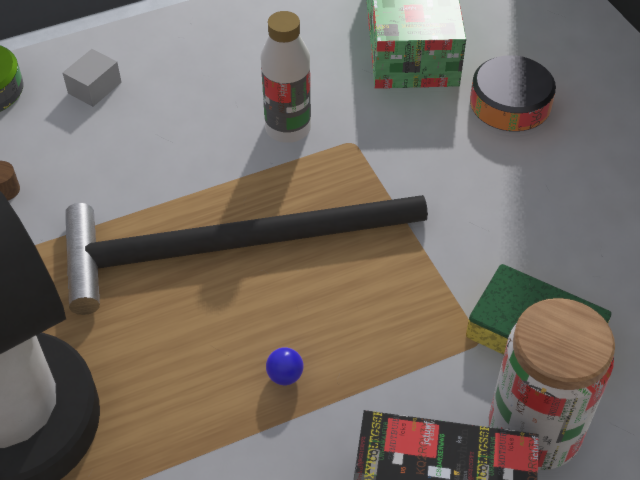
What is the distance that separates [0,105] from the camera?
1.073 metres

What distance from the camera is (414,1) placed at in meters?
1.089

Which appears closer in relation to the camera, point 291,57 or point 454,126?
point 291,57

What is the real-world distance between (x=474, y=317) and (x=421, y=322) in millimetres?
55

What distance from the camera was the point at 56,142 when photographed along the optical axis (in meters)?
1.056

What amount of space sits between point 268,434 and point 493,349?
0.209m

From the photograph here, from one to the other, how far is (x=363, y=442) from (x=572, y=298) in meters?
0.249

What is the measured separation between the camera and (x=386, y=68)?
108.0 cm

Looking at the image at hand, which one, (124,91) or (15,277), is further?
(124,91)

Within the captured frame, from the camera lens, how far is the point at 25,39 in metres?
2.303

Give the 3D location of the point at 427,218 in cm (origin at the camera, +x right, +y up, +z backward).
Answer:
(10.3, 2.1, -99.1)

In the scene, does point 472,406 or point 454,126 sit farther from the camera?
point 454,126

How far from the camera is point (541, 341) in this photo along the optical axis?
0.740 m

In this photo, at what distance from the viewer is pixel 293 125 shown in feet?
3.399

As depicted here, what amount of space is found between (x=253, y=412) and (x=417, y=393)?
139 millimetres

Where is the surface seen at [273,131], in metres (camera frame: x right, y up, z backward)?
(-0.047, 0.110, -1.048)

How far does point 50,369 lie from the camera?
84.8 centimetres
